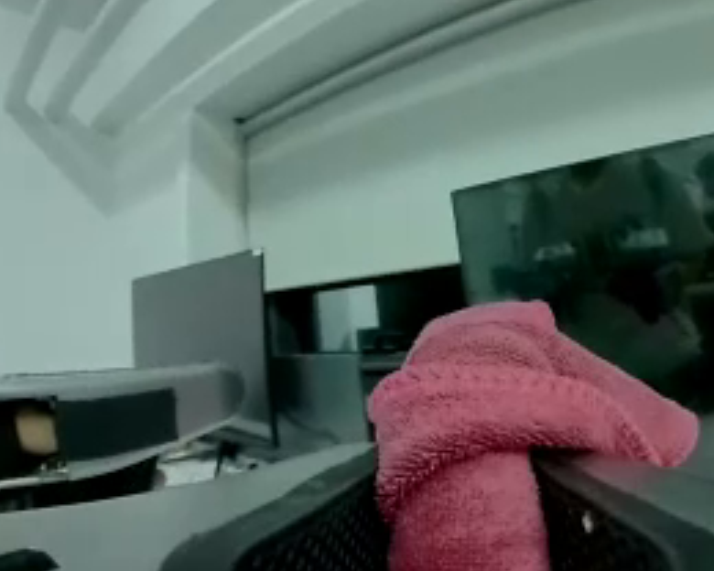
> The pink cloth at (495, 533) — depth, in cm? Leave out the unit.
8
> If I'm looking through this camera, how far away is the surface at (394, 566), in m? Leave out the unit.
0.09
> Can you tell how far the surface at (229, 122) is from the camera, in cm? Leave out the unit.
140
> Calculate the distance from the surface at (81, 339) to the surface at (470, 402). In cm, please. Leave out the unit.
201
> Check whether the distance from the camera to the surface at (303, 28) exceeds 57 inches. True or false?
false
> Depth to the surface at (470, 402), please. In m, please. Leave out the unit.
0.09
